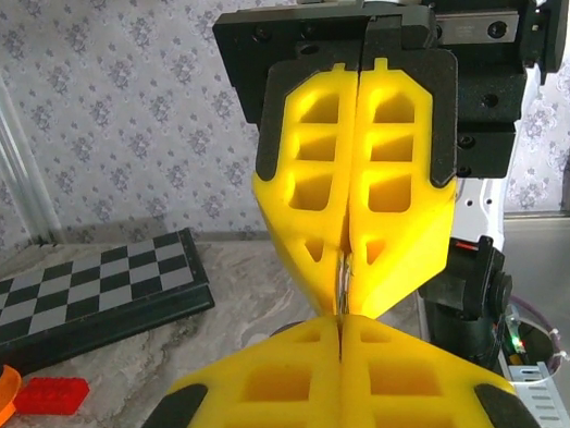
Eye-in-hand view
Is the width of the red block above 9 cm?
No

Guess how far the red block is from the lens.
The depth is 45.3 cm.

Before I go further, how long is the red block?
Best guess, 7.0 cm.

